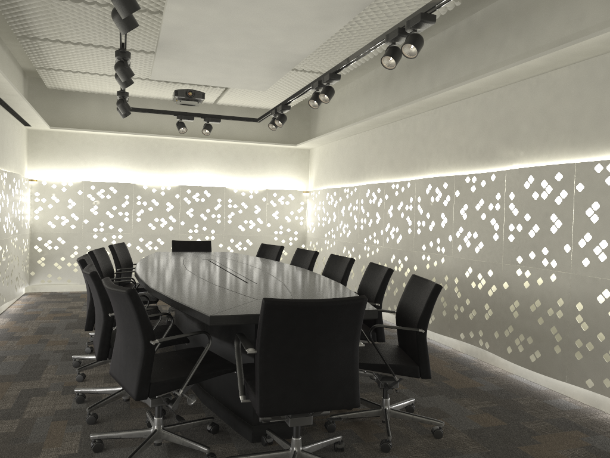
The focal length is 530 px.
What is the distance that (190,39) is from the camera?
336 cm

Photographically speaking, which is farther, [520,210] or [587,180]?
[520,210]

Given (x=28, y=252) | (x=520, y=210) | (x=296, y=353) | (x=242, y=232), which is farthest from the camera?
(x=242, y=232)

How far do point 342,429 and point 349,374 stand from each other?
698 mm

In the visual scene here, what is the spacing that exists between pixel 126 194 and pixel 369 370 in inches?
203

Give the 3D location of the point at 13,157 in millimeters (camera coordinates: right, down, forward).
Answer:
(-3155, -770, 5716)

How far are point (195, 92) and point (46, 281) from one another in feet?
10.0

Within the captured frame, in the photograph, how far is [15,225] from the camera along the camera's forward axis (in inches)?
223

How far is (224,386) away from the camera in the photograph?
106 inches

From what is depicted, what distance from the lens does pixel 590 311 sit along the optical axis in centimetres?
298

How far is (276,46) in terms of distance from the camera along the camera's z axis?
3.45 meters

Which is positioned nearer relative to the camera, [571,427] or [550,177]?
[571,427]

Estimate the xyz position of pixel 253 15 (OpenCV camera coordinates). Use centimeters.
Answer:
(-29, -118, 292)

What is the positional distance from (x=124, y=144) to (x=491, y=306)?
511 centimetres

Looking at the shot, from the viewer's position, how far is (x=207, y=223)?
7.16 meters

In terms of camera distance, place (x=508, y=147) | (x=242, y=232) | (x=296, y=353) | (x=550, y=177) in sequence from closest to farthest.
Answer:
(x=296, y=353)
(x=550, y=177)
(x=508, y=147)
(x=242, y=232)

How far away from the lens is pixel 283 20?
2.98 metres

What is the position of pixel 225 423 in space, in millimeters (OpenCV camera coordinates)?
(-400, 979, 2658)

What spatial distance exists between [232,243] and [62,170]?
234cm

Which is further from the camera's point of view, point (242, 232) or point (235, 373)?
point (242, 232)

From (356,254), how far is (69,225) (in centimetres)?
358

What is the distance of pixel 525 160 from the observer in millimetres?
3586

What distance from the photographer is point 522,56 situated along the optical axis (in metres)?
3.63
